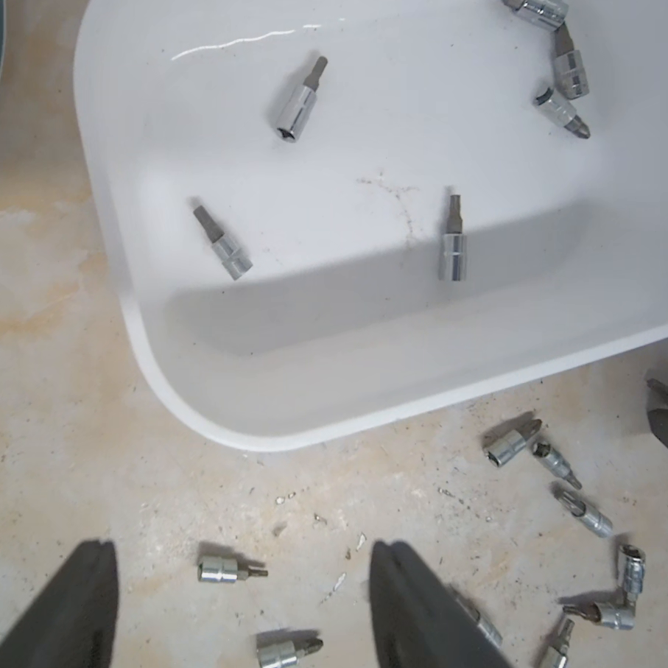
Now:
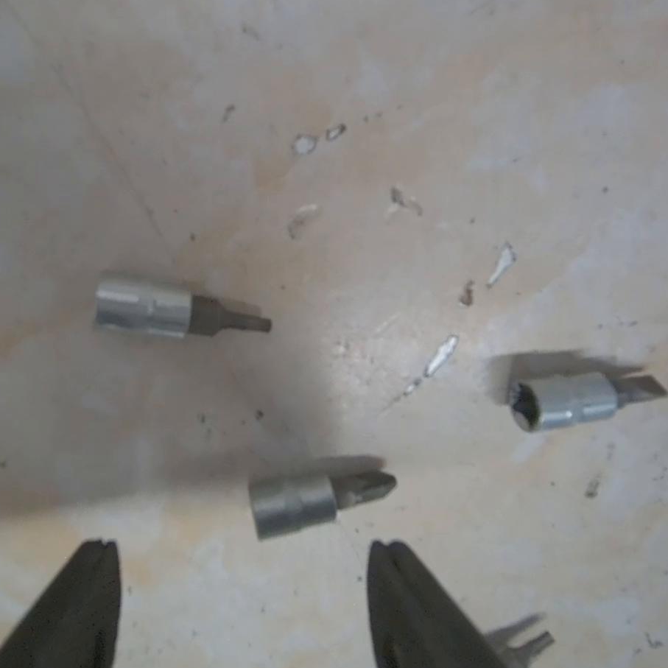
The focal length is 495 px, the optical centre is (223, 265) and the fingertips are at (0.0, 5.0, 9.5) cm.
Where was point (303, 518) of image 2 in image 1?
[281, 662]
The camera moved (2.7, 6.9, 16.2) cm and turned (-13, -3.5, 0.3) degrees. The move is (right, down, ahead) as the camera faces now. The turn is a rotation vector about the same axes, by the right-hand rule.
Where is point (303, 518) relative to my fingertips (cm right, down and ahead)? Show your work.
Same point in image 1: (281, 662)
Lens distortion: small, but non-square pixels can throw off triangulation
Depth ~ 10.5 cm
Right of the camera ~ 1.7 cm
Down from the camera ~ 5.0 cm
Offset = (right, down, depth) - fingertips = (1.7, 5.0, 10.5) - (0.0, 5.0, 9.5) = (1.7, 0.0, 1.0) cm
Between the fingers? maybe
